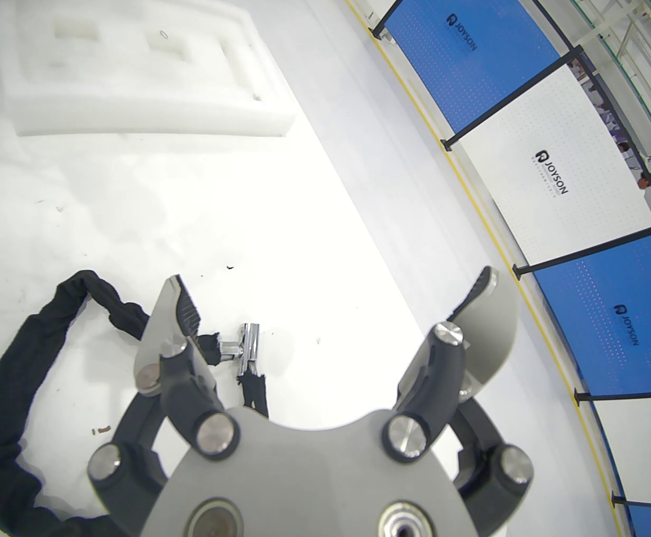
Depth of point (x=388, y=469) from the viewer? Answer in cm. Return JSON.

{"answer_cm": 5.5}

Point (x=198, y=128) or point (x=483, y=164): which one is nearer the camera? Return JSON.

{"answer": "point (x=198, y=128)"}

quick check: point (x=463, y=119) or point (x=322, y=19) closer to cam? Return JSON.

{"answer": "point (x=322, y=19)"}

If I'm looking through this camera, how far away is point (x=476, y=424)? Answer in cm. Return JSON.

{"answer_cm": 8.0}

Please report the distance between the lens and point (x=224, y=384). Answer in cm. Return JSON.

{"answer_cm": 23.4}

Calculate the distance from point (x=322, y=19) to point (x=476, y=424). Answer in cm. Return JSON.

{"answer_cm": 289.6}

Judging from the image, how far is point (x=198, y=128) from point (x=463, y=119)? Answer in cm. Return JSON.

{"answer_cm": 280.8}

